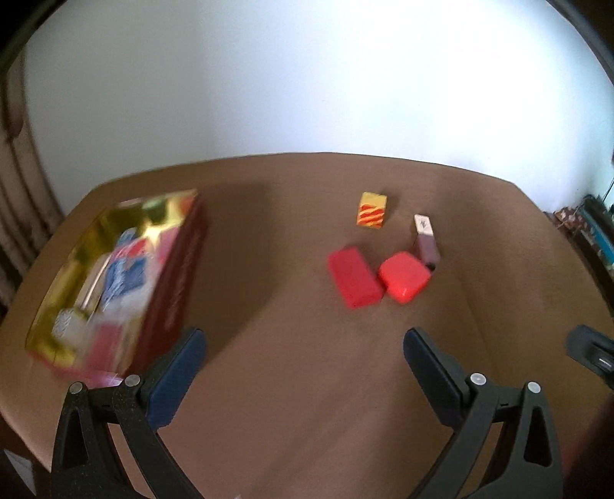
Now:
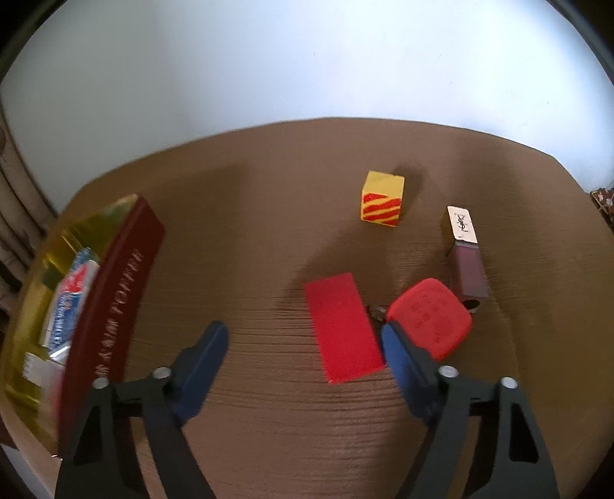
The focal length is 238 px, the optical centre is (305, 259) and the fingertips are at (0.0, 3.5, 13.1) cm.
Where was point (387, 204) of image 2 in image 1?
[375, 212]
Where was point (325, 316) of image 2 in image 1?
[340, 270]
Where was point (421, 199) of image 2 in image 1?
[398, 211]
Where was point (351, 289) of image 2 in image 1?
[356, 255]
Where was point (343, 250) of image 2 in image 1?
[346, 240]
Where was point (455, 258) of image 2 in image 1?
[418, 244]
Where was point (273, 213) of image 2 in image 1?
[294, 217]
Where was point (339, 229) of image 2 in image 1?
[342, 229]
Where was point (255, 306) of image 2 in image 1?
[289, 270]
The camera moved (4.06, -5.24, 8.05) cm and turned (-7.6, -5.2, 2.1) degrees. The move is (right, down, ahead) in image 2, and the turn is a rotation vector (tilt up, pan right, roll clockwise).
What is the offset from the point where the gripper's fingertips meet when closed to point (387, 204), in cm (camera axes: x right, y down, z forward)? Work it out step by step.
In image 1: (375, 212)
Lens distortion: small
With the camera's turn undone = (375, 212) rotated by (7.6, 5.2, -2.1) degrees = (400, 173)
Parallax in y = 173 - 204 = -31 px
Pixels from centre = 173 - 259 = -86 px
Depth = (focal length · move down - pixels from centre · move ahead) / parallax = (238 · (-5.24) - (-86) · 8.05) / (-31) = (-1247.12 - (-692.3)) / (-31) = -554.82 / (-31) = 17.9 cm
Right of the camera ≈ 6.6 cm
Down from the camera ≈ -4.4 cm
Offset = (right, down, depth) - fingertips = (6.6, -4.4, 17.9) - (0.0, 3.5, 13.1) = (6.6, -7.9, 4.8) cm
Would closing now pinch that exact spot? no
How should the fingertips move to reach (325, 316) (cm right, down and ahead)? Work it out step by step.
In image 1: (340, 270)
Lens distortion: small
With the camera's turn undone = (340, 270) rotated by (7.6, 5.2, -2.1) degrees = (362, 237)
Parallax in y = 237 - 316 = -79 px
Pixels from centre = 237 - 259 = -22 px
Depth = (focal length · move down - pixels from centre · move ahead) / parallax = (238 · (-5.24) - (-22) · 8.05) / (-79) = (-1247.12 - (-177.1)) / (-79) = -1070.02 / (-79) = 13.5 cm
Right of the camera = (x - centre x) · depth / focal length = (325 - 305) · 13.5 / 238 = 1.1 cm
Down from the camera = (y - centre y) · depth / focal length = (316 - 259) · 13.5 / 238 = 3.2 cm
Offset = (right, down, depth) - fingertips = (1.1, 3.2, 13.5) - (0.0, 3.5, 13.1) = (1.1, -0.3, 0.4) cm
Would closing now pinch that exact spot? yes
